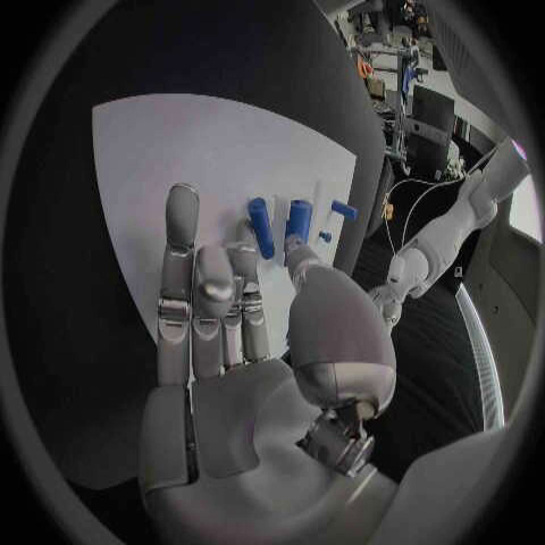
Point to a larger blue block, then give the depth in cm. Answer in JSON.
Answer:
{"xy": [299, 217], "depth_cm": 15.0}

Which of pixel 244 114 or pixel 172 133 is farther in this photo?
pixel 244 114

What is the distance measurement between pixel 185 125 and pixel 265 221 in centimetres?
8.9

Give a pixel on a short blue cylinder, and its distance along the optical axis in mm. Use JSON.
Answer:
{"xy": [262, 225], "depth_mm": 134}

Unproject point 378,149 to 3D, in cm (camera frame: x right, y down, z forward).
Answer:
(39.2, -34.9, 39.3)

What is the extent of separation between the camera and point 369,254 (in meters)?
2.315

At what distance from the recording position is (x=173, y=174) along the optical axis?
83mm

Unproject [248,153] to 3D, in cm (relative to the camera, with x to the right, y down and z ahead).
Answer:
(-1.7, -8.0, 11.4)

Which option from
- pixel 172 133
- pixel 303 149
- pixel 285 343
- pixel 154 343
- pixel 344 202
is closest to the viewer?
pixel 172 133

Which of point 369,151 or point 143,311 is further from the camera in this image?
point 369,151

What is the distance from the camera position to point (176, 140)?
0.075 m

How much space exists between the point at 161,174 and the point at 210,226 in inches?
2.01

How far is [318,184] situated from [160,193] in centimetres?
19.3

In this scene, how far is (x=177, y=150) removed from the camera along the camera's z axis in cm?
7.8

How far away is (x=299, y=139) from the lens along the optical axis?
0.144 m

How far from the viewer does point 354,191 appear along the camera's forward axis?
0.333 meters

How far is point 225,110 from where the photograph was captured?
0.087 m

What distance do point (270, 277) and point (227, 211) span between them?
9.9cm

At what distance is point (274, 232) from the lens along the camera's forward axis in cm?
17.3
